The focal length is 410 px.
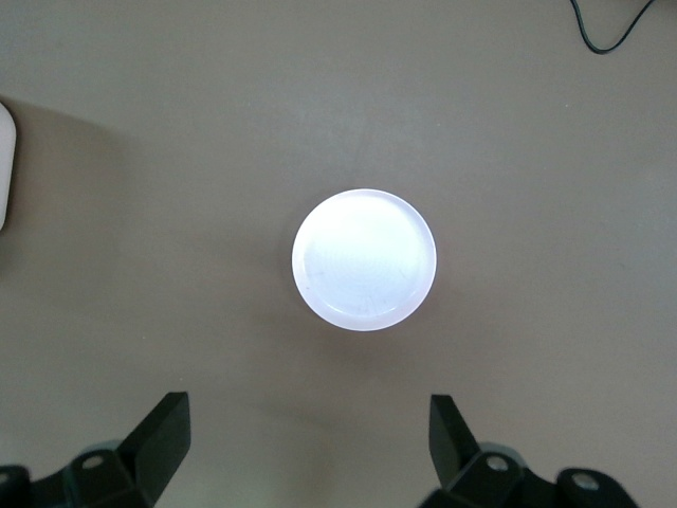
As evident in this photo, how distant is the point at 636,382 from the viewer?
0.558m

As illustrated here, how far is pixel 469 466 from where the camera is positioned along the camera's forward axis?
10.7cm

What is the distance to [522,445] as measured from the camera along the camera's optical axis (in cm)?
57.9

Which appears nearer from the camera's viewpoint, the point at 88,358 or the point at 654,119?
the point at 654,119

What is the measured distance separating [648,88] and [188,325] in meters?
0.665

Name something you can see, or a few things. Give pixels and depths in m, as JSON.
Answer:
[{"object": "pink plate", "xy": [364, 260], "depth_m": 0.540}]

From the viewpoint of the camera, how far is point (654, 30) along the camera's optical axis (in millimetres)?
486

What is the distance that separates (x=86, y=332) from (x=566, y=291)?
665 millimetres

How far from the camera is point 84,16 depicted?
19.96 inches

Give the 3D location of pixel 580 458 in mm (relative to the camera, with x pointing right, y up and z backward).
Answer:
(342, -290, -579)

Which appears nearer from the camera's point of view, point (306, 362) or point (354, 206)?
point (354, 206)

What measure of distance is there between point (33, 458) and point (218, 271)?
1.363 ft

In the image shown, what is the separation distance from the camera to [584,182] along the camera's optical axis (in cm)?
51.7

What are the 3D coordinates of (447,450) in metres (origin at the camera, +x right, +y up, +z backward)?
(0.032, -0.059, -0.123)

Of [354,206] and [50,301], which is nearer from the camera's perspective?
[354,206]

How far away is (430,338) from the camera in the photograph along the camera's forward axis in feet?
1.832

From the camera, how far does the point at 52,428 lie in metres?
0.602

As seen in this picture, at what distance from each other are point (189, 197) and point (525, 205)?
43.7 cm
